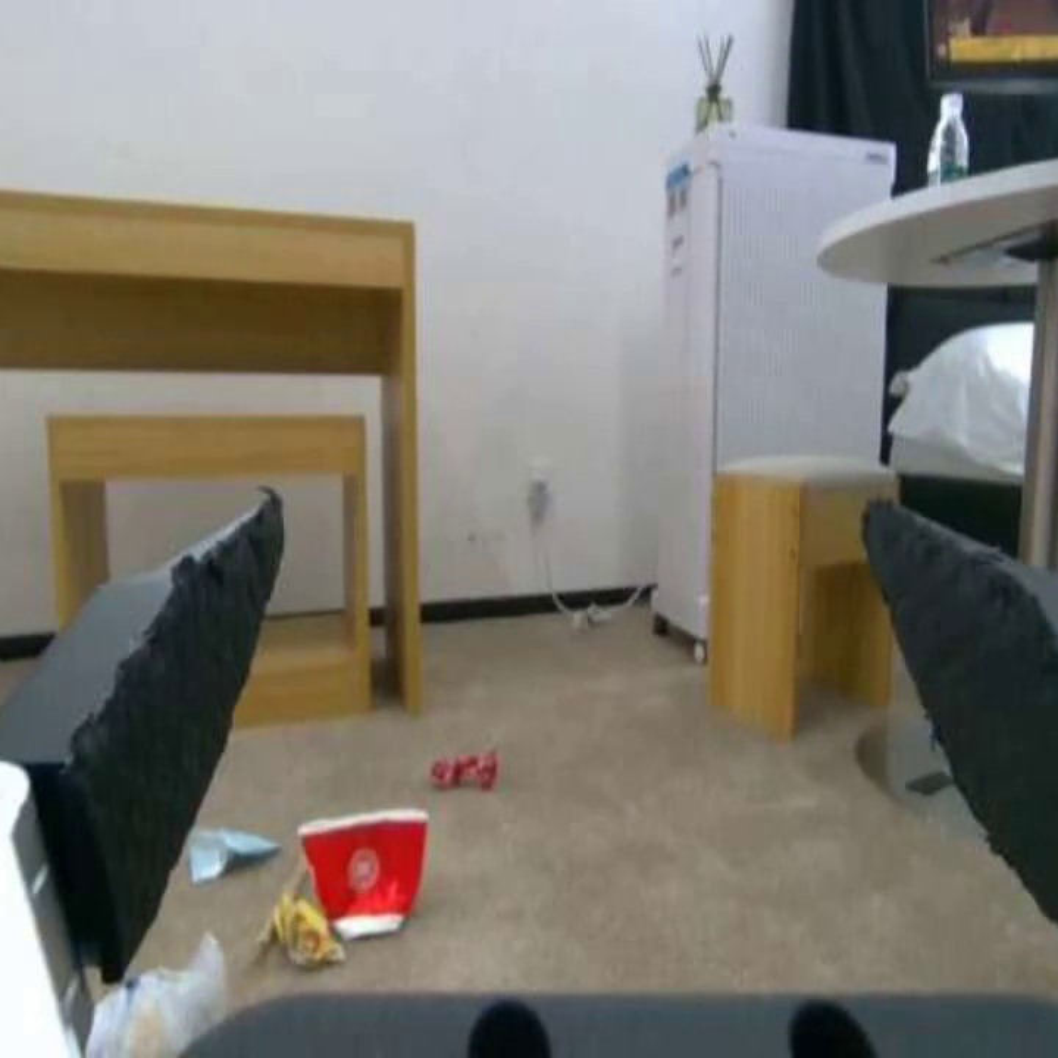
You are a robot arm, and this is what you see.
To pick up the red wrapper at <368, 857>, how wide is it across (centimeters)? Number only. 13.4
